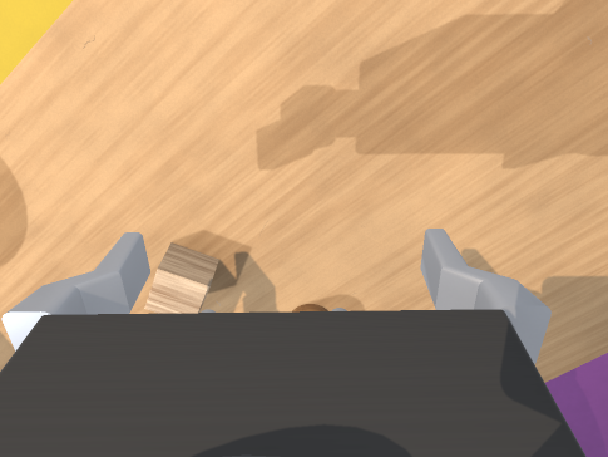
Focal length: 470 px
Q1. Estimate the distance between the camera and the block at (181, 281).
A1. 22.3 centimetres or so.

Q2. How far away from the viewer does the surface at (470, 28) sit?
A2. Roughly 19.1 centimetres.

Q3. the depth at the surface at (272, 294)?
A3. I'd estimate 25.8 centimetres.

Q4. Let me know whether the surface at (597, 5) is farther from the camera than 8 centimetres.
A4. yes

